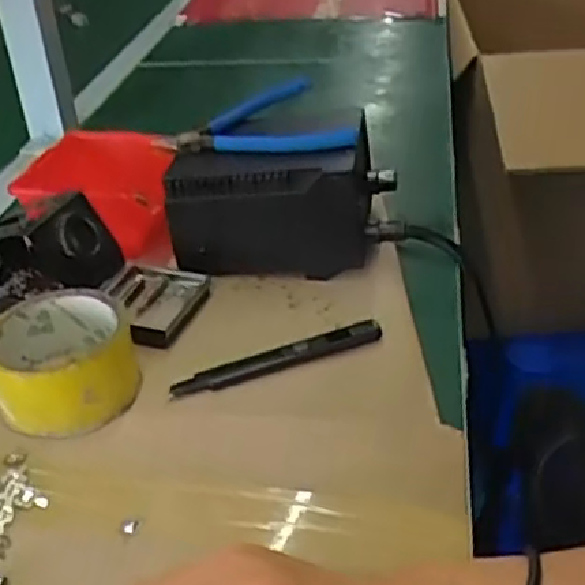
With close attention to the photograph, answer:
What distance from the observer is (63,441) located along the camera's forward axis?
18.32 inches

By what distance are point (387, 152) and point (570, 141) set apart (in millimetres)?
448

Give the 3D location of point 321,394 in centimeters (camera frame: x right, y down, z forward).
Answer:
(1.7, 6.0, 48.5)

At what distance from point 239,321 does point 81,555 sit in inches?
8.40

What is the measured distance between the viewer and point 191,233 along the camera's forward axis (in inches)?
22.97

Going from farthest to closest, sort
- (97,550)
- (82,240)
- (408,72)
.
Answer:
(408,72) > (82,240) > (97,550)

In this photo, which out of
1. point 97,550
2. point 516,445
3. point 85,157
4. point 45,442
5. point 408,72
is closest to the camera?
point 97,550

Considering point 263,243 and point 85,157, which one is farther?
point 85,157

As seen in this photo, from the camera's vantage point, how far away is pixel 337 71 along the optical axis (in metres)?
1.018

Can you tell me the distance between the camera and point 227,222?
57.5 centimetres

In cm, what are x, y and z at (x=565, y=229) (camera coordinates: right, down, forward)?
(42.5, -9.9, 128.1)

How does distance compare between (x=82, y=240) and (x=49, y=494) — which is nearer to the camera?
(x=49, y=494)

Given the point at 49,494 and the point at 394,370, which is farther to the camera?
the point at 394,370

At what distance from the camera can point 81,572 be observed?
396mm

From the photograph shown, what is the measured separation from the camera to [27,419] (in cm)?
46.9

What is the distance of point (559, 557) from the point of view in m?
0.355

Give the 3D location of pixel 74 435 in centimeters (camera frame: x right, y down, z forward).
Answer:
(-12.6, 8.2, 46.8)

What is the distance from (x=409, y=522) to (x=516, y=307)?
928 mm

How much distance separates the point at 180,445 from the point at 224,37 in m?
0.797

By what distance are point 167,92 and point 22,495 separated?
0.677 m

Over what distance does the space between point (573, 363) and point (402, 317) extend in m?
0.869

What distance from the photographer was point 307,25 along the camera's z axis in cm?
108.4

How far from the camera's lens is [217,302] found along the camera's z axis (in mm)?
582
